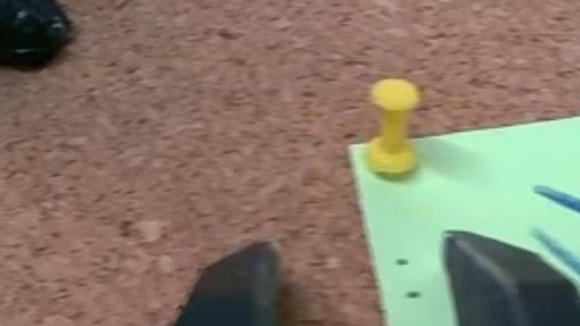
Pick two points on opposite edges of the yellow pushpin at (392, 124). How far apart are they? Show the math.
Real size ≈ 1.5 cm
Edge pixels: (389, 178), (396, 80)
Size in the image = √((396 - 389)² + (178 - 80)²) = 98 px
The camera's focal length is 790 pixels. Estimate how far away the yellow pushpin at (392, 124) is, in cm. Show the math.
Distance from the camera = focal length · real size / size in the image = 790 · 1.5 / 98 = 12.1 cm
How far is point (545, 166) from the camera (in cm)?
11.7
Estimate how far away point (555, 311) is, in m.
0.076
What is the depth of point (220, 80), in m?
0.137
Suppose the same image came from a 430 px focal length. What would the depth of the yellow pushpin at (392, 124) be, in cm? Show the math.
Distance from the camera = focal length · real size / size in the image = 430 · 1.5 / 98 = 6.6 cm
